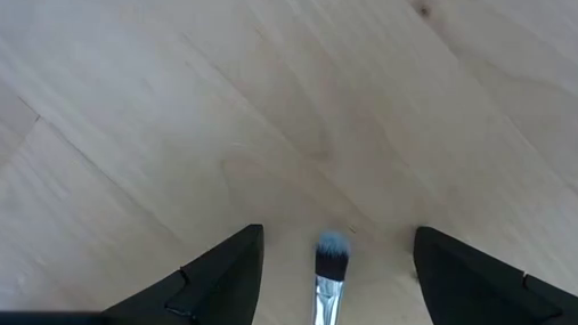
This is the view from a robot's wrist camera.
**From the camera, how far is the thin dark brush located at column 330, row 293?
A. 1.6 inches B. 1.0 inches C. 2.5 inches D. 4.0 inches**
D.

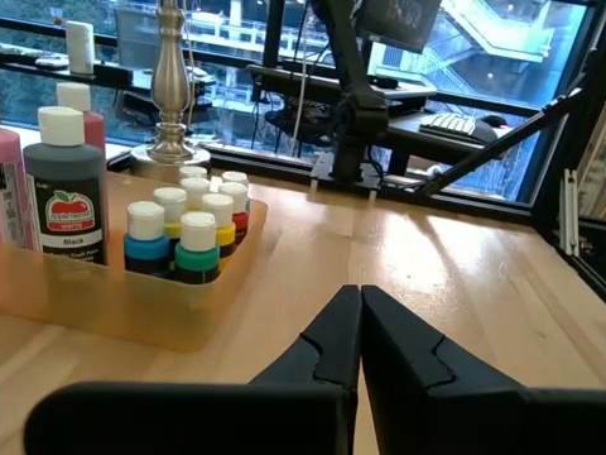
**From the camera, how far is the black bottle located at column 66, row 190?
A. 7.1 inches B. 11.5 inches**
B.

